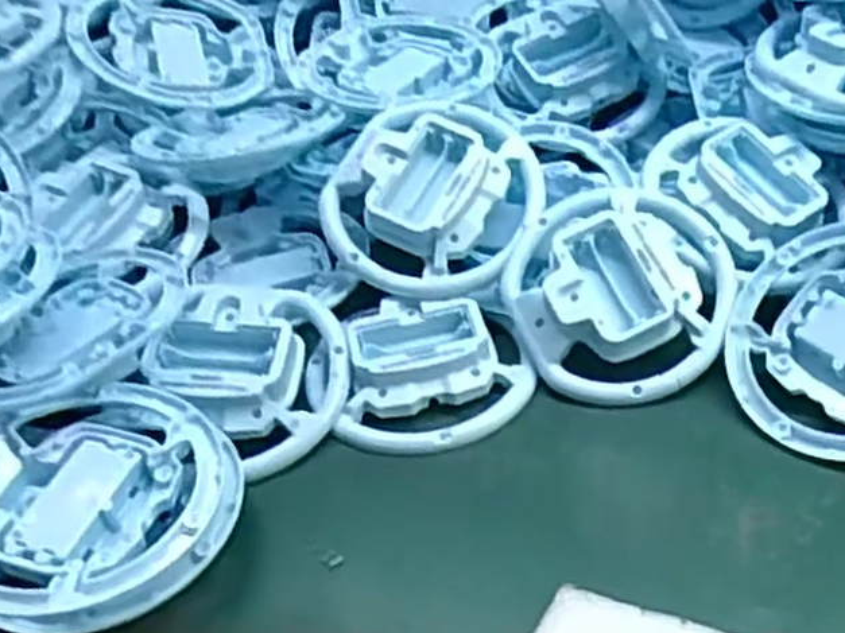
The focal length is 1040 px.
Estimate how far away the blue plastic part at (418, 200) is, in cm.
49.2
